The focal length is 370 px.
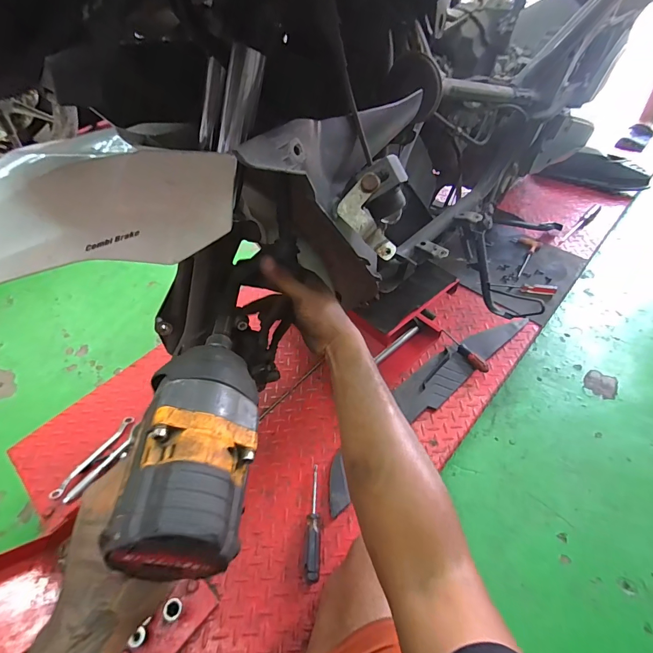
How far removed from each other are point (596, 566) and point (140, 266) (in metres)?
1.469

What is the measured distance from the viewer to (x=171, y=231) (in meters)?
0.350

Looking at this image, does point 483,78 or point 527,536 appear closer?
point 483,78

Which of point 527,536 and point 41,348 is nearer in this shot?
point 527,536

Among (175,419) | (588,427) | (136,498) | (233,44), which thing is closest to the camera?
(136,498)

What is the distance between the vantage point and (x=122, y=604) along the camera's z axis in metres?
0.235

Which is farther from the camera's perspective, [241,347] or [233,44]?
[241,347]

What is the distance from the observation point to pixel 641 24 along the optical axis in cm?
161.0

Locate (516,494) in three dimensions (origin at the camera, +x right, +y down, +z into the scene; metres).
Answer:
(0.423, 0.374, 0.829)

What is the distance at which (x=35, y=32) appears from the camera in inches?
7.20

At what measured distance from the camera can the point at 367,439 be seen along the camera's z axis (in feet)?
1.189

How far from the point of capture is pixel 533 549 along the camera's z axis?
772 millimetres

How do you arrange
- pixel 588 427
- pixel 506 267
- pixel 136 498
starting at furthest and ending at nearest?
pixel 506 267 > pixel 588 427 > pixel 136 498

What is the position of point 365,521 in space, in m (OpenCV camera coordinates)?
(0.036, 0.179, 0.343)

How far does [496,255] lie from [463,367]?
1.509ft

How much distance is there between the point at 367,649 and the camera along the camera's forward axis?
0.444 m

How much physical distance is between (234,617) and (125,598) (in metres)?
0.466

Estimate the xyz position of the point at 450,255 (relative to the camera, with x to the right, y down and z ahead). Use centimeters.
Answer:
(36.8, -21.1, 110.1)

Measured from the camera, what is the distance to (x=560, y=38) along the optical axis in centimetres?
69.9

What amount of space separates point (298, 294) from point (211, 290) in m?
0.101

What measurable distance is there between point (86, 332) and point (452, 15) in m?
1.243

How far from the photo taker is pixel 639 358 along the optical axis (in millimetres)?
1037

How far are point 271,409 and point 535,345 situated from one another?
2.556ft
